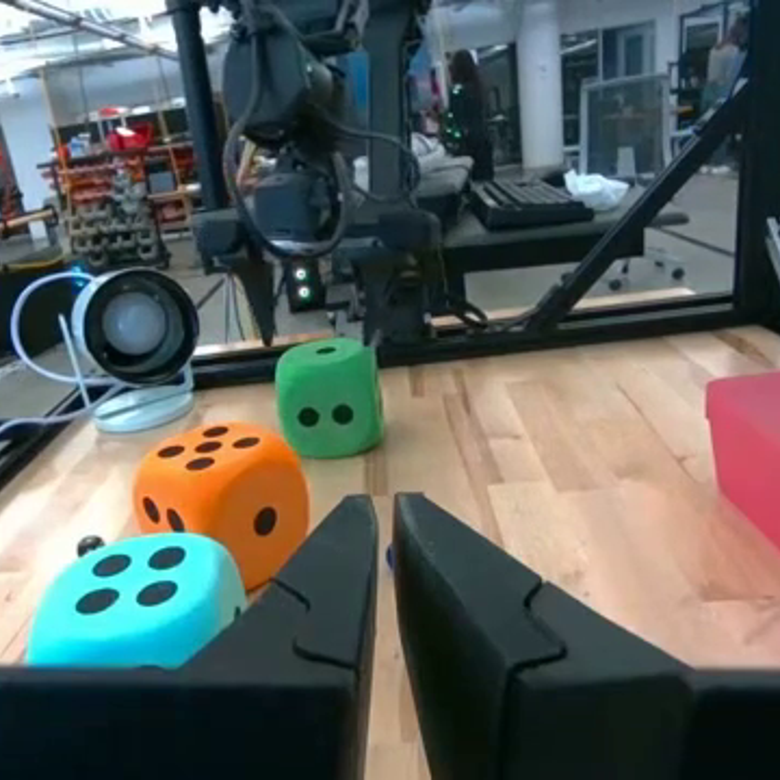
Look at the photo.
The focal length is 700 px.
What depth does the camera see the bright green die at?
0.537m
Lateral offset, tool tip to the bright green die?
Left by 0.007m
